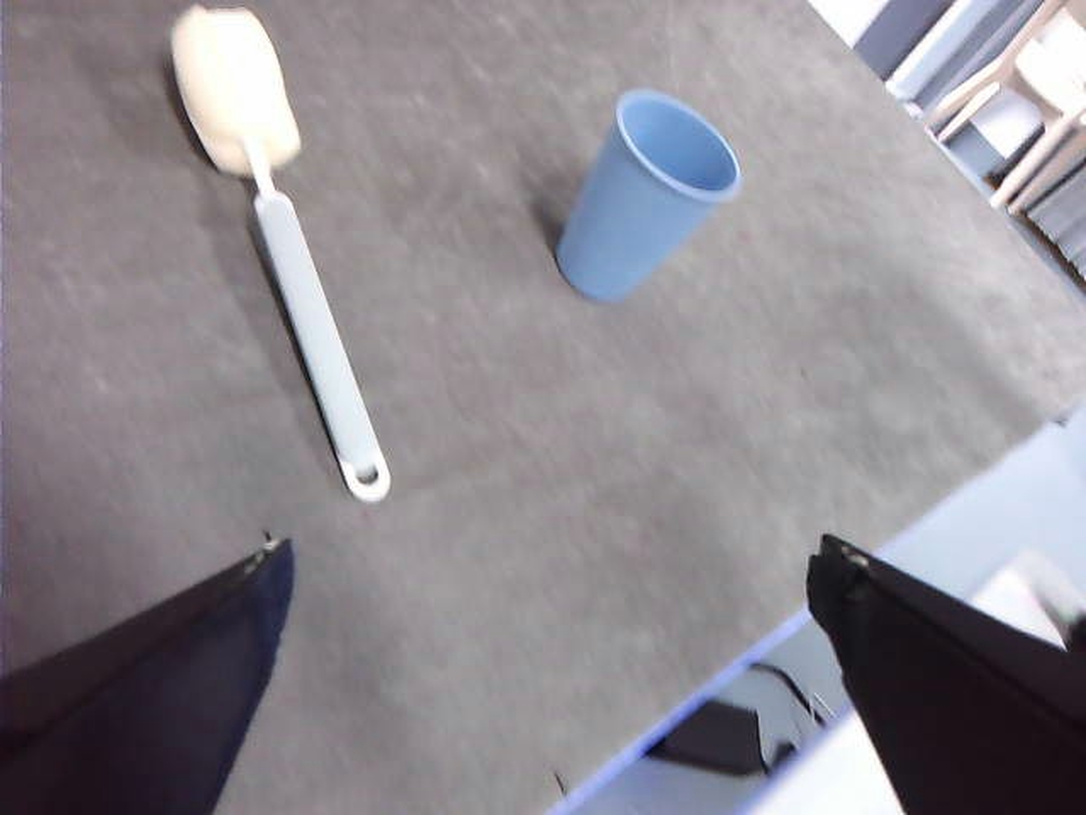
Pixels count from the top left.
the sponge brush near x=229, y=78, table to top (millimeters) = 62
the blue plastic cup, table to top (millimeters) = 108
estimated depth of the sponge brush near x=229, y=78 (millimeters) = 402
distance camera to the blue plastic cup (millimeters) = 499
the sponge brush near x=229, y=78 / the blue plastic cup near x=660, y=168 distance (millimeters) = 256
